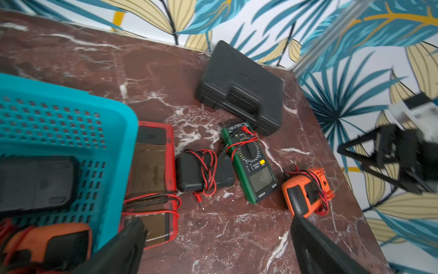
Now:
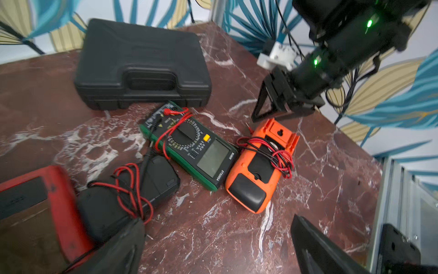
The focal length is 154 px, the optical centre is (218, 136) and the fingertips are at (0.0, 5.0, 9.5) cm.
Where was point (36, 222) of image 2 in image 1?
[156, 156]
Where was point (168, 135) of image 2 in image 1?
[239, 145]
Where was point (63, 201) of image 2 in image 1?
[171, 151]
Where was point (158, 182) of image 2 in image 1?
[223, 174]
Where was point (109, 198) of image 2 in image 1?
[195, 166]
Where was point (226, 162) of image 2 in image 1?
[269, 188]
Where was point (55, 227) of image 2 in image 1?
[165, 165]
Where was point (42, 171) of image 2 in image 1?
[166, 126]
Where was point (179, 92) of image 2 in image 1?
[256, 119]
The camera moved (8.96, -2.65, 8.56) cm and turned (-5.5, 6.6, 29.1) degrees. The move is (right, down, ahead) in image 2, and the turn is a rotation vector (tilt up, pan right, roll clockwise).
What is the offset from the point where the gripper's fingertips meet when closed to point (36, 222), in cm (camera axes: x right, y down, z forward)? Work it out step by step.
Same point in image 1: (156, 156)
Lens distortion: small
Without the rotation = (156, 156) rotated by (5.5, -6.6, -29.1) degrees = (151, 175)
Parallax in x = 151 − 36 = 115 px
Pixels from centre = 151 − 218 = -67 px
Depth = (focal length × move right − pixels from centre × move ahead) / parallax = (154 × 8.96 − (-67) × 8.56) / 115 = (1379.84 − (-573.52)) / 115 = 1953.36 / 115 = 17.0 cm
Right of the camera ≈ -20.3 cm
Down from the camera ≈ 9.0 cm
Offset = (right, down, depth) − fingertips = (-20.3, 9.0, 17.0) − (0.0, 5.0, 9.5) = (-20.3, 4.0, 7.5) cm
If I closed now, would that point be between the fingertips? no
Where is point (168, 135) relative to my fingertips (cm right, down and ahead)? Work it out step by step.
Same point in image 1: (239, 145)
Lens distortion: small
Without the rotation = (239, 145) rotated by (5.5, -6.6, -29.1) degrees = (220, 124)
Parallax in x = 220 − 168 = 52 px
Pixels from centre = 220 − 218 = 2 px
Depth = (focal length × move right − pixels from centre × move ahead) / parallax = (154 × 8.96 − 2 × 8.56) / 52 = (1379.84 − 17.12) / 52 = 1362.72 / 52 = 26.2 cm
Right of the camera = (x − centre x) × depth / focal length = (168 − 218) × 26.2 / 154 = -8.5 cm
Down from the camera = (y − centre y) × depth / focal length = (135 − 136) × 26.2 / 154 = -0.2 cm
Offset = (right, down, depth) − fingertips = (-8.5, -0.2, 26.2) − (0.0, 5.0, 9.5) = (-8.5, -5.2, 16.7) cm
If I closed now, would that point be between the fingertips? no
